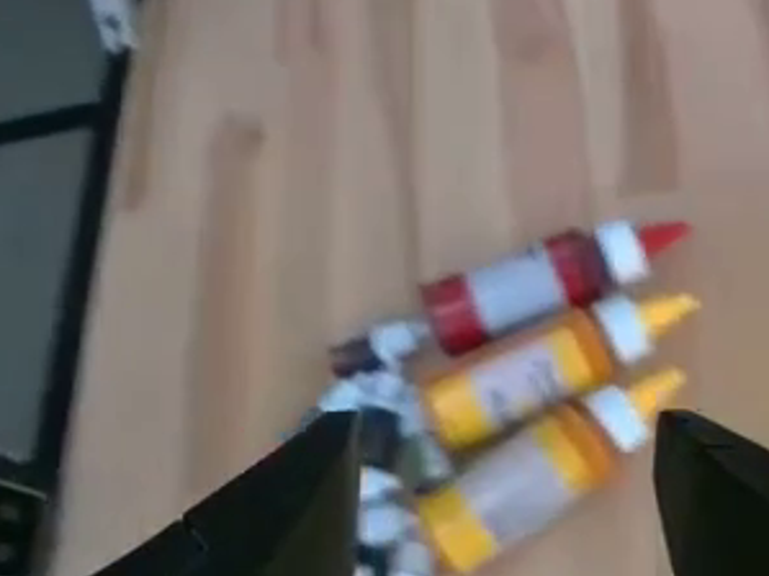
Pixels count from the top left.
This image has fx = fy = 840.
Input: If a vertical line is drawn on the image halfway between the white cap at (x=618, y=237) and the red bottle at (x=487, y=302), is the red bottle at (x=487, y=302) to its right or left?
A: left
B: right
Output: A
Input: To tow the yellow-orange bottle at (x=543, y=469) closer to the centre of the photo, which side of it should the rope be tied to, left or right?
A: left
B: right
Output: A
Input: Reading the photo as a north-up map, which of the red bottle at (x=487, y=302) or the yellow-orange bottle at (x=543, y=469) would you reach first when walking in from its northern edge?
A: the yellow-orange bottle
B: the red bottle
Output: B
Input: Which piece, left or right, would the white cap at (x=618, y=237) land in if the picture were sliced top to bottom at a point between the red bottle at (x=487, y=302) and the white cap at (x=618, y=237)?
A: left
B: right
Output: B
